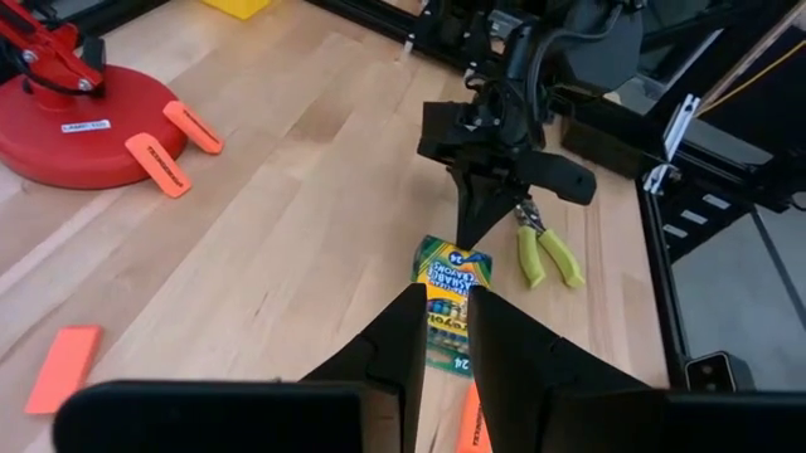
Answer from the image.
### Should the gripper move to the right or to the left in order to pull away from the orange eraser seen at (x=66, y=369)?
right

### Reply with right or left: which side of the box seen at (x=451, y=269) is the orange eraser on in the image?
left

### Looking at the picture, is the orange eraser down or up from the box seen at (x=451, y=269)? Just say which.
down

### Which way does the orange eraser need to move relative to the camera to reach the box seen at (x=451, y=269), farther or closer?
farther

